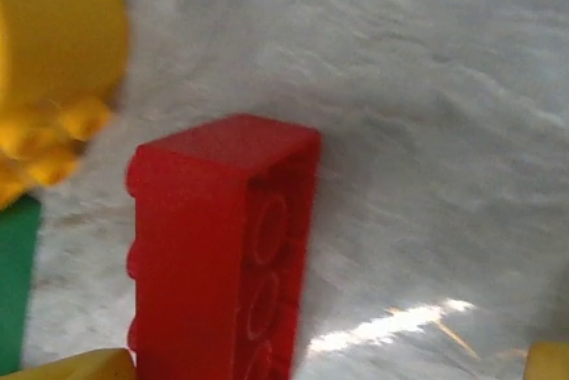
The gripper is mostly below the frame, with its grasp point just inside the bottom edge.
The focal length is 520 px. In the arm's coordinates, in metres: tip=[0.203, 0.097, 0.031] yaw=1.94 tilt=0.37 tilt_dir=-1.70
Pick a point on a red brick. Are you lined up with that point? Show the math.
Red brick: pixel (220, 295)
Going straight down, the gripper lands at: (361, 316)
Error right in the picture ≈ -0.015 m
Error up in the picture ≈ 0.020 m
Picture right, in the arm's axes = (cos(yaw), sin(yaw)) = (cos(1.94), sin(1.94)) = (-0.361, 0.933)
Picture up, in the arm's axes = (-sin(yaw), cos(yaw)) = (-0.933, -0.361)
Move = error right * picture right + error up * picture up = -0.015 * (-0.361, 0.933) + 0.020 * (-0.933, -0.361) = (-0.013, -0.021) m
Target = tip + move = (0.203, 0.097) + (-0.013, -0.021) = (0.190, 0.076) m
Length of the move = sqrt((-0.013)^2 + (-0.021)^2) = 0.025 m
Lined up (within 0.02 m)? 0.025 >= 0.02, so no
